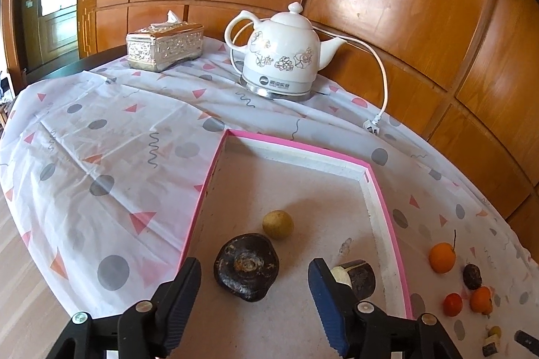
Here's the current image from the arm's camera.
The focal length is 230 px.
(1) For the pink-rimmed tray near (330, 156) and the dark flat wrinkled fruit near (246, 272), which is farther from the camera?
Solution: The pink-rimmed tray
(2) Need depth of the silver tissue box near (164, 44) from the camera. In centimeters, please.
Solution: 38.4 cm
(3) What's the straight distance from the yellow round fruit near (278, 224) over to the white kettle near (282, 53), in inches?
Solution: 12.2 in
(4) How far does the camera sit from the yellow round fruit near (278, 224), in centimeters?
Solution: 19.0 cm
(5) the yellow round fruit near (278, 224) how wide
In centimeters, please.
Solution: 2.7 cm
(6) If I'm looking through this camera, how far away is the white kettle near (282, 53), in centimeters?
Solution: 33.4 cm
